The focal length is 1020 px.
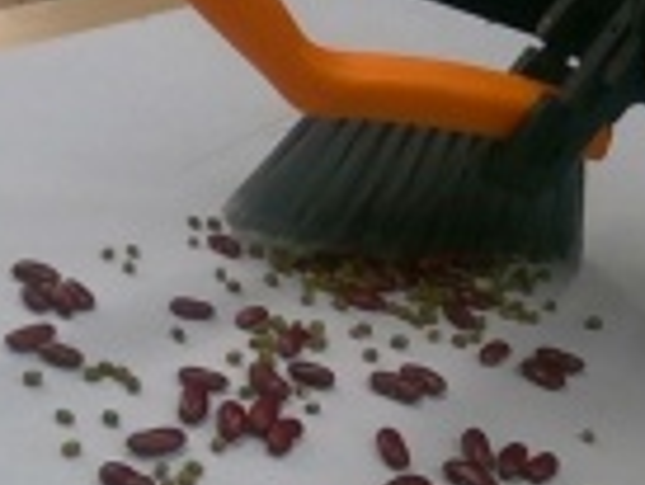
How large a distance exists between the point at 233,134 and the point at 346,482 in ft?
0.78

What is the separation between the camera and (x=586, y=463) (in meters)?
0.30

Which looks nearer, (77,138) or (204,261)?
(204,261)

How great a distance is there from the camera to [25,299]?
333 mm

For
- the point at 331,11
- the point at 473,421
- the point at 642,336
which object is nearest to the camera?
the point at 473,421

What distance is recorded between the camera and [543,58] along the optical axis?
36.8 cm

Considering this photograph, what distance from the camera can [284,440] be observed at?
0.28 meters

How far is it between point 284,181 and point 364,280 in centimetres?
5.1

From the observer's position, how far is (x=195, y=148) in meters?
0.46

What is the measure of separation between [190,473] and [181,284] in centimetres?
9.8

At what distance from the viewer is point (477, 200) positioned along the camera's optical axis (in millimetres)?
388

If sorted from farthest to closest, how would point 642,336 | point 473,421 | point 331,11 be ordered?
point 331,11
point 642,336
point 473,421

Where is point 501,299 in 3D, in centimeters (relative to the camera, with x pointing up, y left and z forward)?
(-2.1, -6.5, 37.5)

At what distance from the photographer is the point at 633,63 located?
1.038ft

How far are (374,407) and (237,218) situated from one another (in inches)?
4.46

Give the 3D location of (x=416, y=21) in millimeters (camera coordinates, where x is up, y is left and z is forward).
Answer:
(140, -60, 678)

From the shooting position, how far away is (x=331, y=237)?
383 mm

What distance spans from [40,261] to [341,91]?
11.8 centimetres

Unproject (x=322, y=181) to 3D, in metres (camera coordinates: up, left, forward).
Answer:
(0.022, 0.000, 0.389)

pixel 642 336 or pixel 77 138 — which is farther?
pixel 77 138

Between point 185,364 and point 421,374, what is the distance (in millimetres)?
74

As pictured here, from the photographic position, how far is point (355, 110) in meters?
0.35

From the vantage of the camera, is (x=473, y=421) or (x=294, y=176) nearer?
(x=473, y=421)
